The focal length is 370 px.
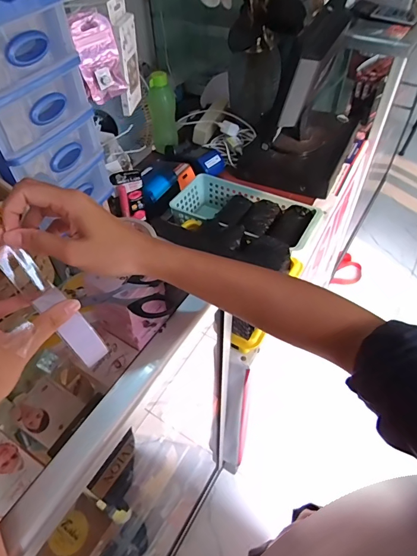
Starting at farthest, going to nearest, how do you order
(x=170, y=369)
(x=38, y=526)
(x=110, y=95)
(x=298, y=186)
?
(x=170, y=369) → (x=298, y=186) → (x=110, y=95) → (x=38, y=526)

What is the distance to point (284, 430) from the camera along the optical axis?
119.3 cm

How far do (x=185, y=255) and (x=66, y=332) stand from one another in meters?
0.118

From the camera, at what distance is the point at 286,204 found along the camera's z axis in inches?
30.53

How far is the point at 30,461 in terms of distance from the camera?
19.51 inches

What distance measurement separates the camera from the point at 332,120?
1004mm

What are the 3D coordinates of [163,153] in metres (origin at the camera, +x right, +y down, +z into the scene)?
(-0.121, -0.337, 0.996)

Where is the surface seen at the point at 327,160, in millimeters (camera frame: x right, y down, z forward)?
(303, -301, 940)

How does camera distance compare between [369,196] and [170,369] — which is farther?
[369,196]

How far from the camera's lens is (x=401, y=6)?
102.1 cm

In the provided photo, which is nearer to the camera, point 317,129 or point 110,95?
point 110,95

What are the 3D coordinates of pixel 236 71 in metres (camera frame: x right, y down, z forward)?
(0.074, -0.553, 0.986)

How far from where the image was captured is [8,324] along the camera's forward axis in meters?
0.383

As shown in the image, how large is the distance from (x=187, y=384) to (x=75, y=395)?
35.81 inches

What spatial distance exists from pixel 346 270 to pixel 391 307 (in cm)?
25.4

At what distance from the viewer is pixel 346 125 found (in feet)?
3.287

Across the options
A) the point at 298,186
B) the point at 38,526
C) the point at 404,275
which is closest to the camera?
the point at 38,526

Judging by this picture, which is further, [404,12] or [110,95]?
[404,12]

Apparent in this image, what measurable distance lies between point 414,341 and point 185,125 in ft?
2.973

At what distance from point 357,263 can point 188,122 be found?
1.114 metres

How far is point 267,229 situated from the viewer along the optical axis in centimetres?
74.6

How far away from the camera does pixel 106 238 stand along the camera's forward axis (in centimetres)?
30.5

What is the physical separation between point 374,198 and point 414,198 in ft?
0.818
